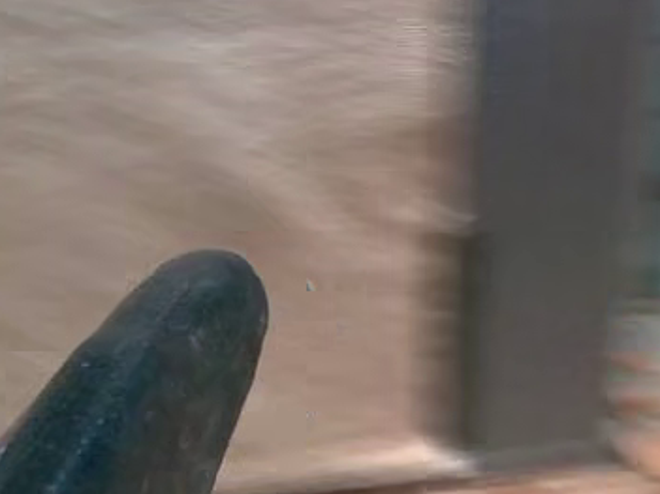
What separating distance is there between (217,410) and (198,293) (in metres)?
0.01

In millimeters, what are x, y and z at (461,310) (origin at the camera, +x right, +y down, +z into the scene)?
(66, 32, 376)

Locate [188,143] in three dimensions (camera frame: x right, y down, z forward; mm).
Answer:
(-60, -45, 340)

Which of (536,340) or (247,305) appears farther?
(536,340)

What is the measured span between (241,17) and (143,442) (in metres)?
0.28

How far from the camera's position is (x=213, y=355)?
8.5cm

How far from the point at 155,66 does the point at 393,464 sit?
232mm

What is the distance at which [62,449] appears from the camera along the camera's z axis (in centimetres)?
6.3

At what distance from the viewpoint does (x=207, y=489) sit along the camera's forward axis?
87 mm

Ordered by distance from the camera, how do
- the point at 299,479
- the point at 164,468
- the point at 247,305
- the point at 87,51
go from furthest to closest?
the point at 299,479, the point at 87,51, the point at 247,305, the point at 164,468

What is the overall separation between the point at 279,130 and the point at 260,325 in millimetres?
243

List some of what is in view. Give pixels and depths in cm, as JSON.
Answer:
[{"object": "dark grey upright panel", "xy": [570, 128], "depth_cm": 34.3}]

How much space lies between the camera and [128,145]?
341 mm

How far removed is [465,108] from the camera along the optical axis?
335 mm

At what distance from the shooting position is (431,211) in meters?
0.35

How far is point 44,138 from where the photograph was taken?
34.0 cm

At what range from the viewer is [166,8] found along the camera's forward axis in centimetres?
31.9

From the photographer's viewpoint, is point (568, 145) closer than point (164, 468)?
No
